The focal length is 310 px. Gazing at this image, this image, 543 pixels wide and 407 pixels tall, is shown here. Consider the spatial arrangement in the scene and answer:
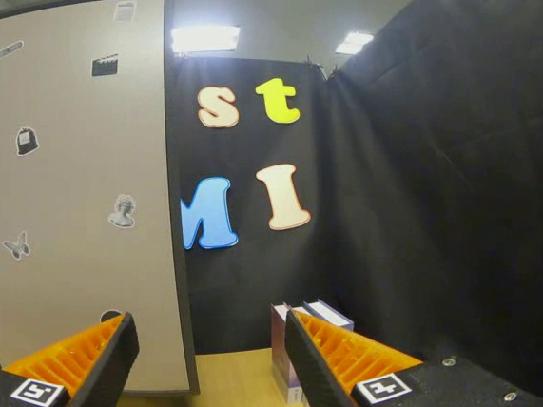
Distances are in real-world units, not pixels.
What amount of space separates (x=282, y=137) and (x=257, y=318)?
90.4 centimetres

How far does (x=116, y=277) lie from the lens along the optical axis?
1.297 ft

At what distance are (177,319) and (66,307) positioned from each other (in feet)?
0.602

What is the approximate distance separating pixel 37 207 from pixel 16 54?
0.331 m

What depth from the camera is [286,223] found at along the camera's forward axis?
122.3 cm

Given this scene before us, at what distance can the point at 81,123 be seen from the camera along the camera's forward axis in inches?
14.92

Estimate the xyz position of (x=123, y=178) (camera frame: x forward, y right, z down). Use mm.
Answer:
(400, -214, -40)

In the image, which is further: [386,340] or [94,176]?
[386,340]

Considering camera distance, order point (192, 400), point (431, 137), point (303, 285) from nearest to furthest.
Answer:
point (192, 400) < point (431, 137) < point (303, 285)

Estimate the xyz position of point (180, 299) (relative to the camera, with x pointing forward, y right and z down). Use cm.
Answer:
(42.3, -13.1, 16.7)

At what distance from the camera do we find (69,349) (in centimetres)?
9.1

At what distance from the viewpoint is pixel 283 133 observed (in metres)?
1.363

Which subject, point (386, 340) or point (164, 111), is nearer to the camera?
point (164, 111)

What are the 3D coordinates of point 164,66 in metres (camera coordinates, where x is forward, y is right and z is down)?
(0.420, -0.164, -0.252)

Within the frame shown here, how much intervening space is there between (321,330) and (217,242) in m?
1.131

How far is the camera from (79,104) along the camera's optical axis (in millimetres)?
377

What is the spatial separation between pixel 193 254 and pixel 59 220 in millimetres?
869

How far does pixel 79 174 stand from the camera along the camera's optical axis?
14.91 inches

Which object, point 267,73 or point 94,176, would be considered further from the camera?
point 267,73

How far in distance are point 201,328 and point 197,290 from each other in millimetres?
190

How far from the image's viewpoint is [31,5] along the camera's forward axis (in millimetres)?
333

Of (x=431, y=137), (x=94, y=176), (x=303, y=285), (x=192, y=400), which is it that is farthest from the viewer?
(x=303, y=285)

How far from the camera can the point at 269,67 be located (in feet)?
4.682
